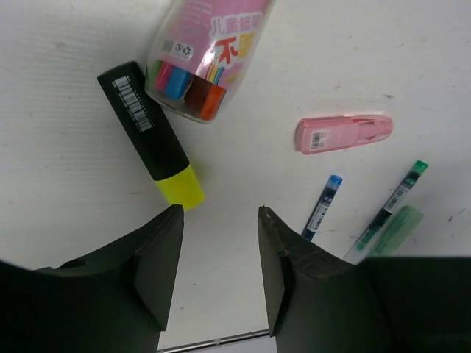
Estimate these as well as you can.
Q: lateral offset of the yellow cap from the gripper fingers?
A: left by 2.9 centimeters
Q: In this wrist-cam shot, is the highlighter at (141, 115) on the left or the right side of the fingers?
A: left
Q: Find: distance between gripper tips and the pink label.
A: 8.4 centimeters
Q: What is the distance between the camera and the highlighter at (141, 115)?
A: 17.2 centimeters
Q: How far away does the yellow cap sit from the point where this was shot?
A: 20.1 centimeters
